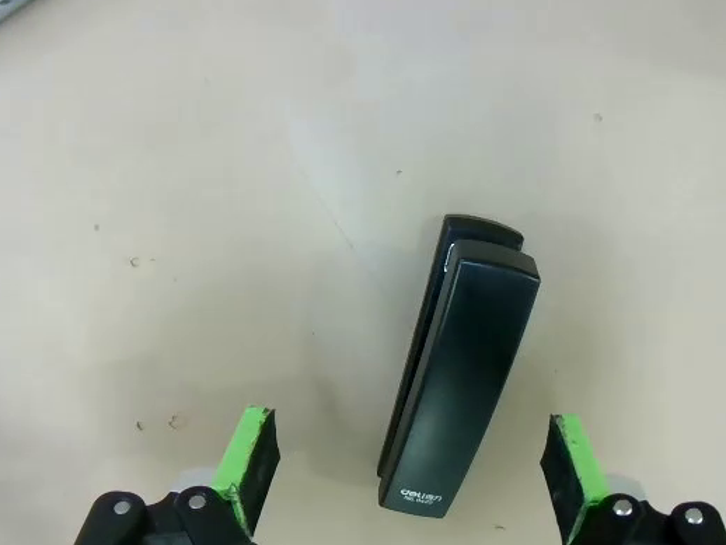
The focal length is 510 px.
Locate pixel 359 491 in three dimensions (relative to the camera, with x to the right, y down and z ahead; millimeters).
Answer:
(-2, 101, 222)

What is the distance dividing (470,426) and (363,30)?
6.15 inches

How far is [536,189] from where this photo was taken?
18.7 cm

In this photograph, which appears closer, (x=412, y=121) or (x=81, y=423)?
(x=412, y=121)

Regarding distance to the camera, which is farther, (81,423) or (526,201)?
(81,423)

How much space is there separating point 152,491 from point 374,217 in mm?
189

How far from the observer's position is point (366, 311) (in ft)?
0.678

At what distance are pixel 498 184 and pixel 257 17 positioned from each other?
0.121m

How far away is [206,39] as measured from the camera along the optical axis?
0.648 feet

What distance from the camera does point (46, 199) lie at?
225mm

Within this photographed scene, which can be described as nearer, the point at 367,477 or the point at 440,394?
the point at 440,394

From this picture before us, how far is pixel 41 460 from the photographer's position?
259mm

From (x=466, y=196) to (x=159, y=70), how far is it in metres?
0.144

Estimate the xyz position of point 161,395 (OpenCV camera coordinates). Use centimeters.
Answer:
(-9.8, 6.0, 23.1)

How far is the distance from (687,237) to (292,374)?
0.581 feet

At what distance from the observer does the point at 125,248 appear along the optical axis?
220 millimetres

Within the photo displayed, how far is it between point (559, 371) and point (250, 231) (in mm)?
141

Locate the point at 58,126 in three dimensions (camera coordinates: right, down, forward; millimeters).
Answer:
(-152, -73, 217)

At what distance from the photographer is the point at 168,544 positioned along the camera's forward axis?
0.280 feet

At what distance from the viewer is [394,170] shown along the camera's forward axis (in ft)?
0.639

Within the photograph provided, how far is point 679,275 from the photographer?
0.598 ft
